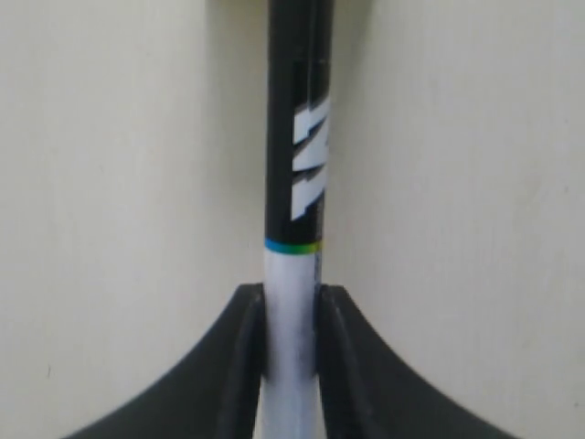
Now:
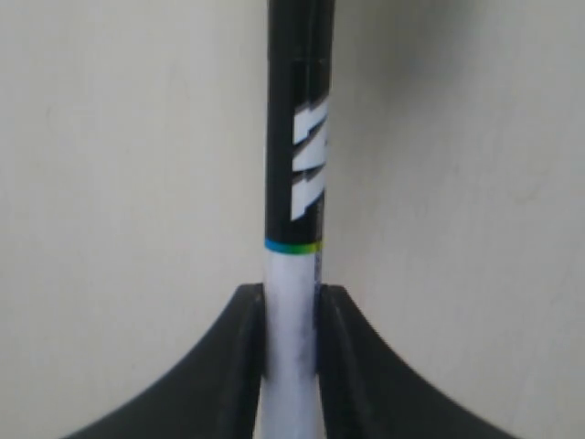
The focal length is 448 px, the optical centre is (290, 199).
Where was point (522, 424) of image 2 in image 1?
[559, 39]
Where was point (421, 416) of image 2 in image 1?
on the gripper
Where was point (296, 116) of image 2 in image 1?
moved
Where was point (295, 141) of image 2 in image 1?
moved
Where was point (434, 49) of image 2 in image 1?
out of view
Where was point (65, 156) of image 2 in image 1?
out of view
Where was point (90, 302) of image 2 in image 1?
[42, 111]
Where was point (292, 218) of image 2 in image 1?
moved
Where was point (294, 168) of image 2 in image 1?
moved
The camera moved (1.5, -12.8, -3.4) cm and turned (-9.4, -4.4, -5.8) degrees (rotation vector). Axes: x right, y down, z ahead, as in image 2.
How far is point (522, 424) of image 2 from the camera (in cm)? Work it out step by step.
In image 1: (559, 39)
Lens distortion: small
Corrected for the turn = (559, 39) rotated by (9.4, 4.4, 5.8) degrees = (652, -27)
Parallax in y = -27 - 424 = -451 px
Pixels from centre = -27 - 199 = -226 px
Depth = (focal length · move down - pixels from centre · move ahead) / parallax = (448 · (-12.8) - (-226) · (-3.4)) / (-451) = (-5734.4 - 768.4) / (-451) = -6502.8 / (-451) = 14.4 cm
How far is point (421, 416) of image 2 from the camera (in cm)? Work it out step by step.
In image 1: it moves with the camera, so can't triangulate
Depth ≈ 6.4 cm
